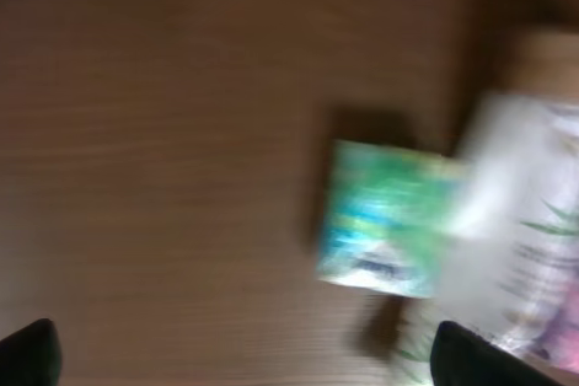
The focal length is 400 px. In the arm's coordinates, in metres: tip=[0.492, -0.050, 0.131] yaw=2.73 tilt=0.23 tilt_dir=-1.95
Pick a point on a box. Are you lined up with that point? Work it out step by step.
Box: pixel (389, 220)
Going straight down, the gripper lands at: (244, 209)
Offset right in the image ≈ 0.074 m
Offset up in the image ≈ 0.002 m
Image right, in the arm's axes = (cos(yaw), sin(yaw)) = (cos(2.73), sin(2.73)) = (-0.916, 0.400)
Image up, in the arm's axes = (-sin(yaw), cos(yaw)) = (-0.400, -0.916)
Move = offset right × image right + offset up × image up = 0.074 × (-0.916, 0.400) + 0.002 × (-0.400, -0.916) = (-0.069, 0.028) m
Goal = tip + move = (0.492, -0.050) + (-0.069, 0.028) = (0.423, -0.022) m
Length of the move = √((-0.069)² + 0.028²) = 0.074 m
Lined up (within 0.02 m)? 0.074 ≥ 0.02, so no
